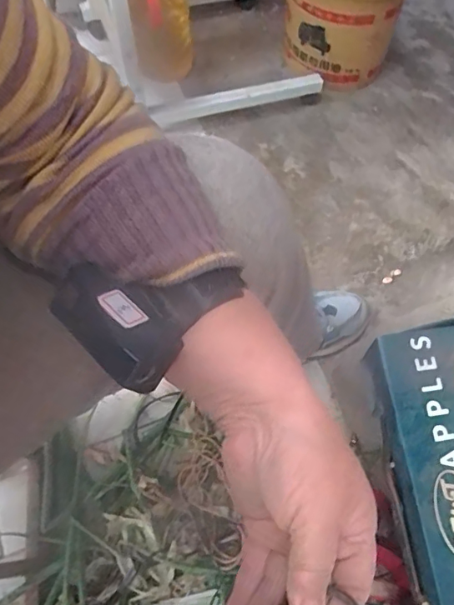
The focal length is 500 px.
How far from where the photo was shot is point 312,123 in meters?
1.065

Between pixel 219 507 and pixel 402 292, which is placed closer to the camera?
pixel 219 507

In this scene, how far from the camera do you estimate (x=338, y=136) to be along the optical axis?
1046 mm

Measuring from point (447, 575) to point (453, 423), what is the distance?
0.434 feet

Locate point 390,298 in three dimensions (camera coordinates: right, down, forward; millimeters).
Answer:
(278, -6, 827)

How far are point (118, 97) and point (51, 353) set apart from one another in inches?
6.93

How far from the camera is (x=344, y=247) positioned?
2.936 feet

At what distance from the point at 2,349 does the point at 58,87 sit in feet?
0.584

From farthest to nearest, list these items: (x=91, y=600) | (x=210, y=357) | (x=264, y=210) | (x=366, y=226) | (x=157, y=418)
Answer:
(x=366, y=226) > (x=157, y=418) > (x=91, y=600) > (x=264, y=210) > (x=210, y=357)

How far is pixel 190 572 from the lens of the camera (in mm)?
614

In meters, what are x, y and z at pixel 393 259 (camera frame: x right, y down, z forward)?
(0.299, -0.076, 0.876)

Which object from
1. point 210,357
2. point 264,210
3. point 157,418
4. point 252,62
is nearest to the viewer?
point 210,357

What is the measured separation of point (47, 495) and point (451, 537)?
0.511 meters

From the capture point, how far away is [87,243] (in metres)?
0.283

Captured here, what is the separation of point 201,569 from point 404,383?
0.358 m

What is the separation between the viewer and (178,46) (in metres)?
1.068

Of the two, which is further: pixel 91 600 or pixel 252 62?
pixel 252 62

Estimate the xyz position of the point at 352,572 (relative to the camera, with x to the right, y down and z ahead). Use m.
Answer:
(0.067, 0.144, 0.254)

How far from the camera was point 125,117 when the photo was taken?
303 mm

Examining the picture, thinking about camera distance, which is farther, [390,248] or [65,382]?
[390,248]

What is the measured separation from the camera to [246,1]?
1.136 m

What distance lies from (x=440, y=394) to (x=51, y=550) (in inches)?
19.94

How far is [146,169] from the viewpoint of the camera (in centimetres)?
28.9
